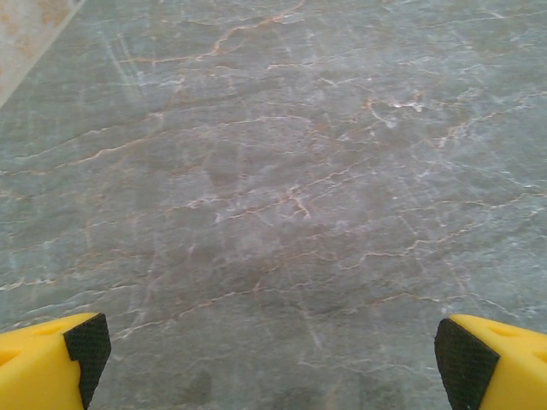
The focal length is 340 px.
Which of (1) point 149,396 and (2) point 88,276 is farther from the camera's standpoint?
(2) point 88,276

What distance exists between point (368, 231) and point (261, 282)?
0.203ft

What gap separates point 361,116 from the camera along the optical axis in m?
0.22

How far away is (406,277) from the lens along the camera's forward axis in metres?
0.16

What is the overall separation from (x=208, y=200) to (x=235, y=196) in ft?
0.05

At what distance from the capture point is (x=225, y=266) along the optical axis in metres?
0.17

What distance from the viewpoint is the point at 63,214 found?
7.57 inches

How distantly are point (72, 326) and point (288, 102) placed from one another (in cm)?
19.2

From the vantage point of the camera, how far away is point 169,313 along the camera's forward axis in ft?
0.52

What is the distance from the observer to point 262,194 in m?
0.19

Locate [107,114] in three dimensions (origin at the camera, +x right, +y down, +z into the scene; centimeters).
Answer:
(-11.5, -6.4, 23.6)

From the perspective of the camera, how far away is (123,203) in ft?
0.64

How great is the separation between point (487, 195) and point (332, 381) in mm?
131

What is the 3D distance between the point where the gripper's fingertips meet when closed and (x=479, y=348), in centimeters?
5.0

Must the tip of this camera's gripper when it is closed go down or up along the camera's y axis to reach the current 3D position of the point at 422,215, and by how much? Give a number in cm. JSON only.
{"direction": "up", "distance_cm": 2.9}

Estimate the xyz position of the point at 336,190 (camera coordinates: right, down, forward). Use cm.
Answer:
(3.8, -0.8, 19.1)

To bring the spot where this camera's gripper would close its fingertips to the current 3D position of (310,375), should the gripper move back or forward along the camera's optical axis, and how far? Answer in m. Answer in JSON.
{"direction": "forward", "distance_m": 0.048}

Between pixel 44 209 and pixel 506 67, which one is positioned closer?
pixel 44 209

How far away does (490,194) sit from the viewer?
0.18 meters

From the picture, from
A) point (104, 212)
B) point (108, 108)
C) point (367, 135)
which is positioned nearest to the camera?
point (104, 212)

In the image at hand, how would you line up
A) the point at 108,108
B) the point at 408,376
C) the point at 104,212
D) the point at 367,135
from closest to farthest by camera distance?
the point at 408,376 < the point at 104,212 < the point at 367,135 < the point at 108,108

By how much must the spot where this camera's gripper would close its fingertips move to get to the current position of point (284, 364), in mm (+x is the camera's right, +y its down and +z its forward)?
(5, 34, 51)

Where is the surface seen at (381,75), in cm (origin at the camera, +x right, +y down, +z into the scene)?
(8.1, -9.4, 24.2)

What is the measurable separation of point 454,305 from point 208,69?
8.87 inches

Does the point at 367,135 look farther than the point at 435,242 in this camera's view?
Yes

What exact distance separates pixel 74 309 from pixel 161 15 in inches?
10.47

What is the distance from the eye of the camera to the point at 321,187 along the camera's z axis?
19.3cm
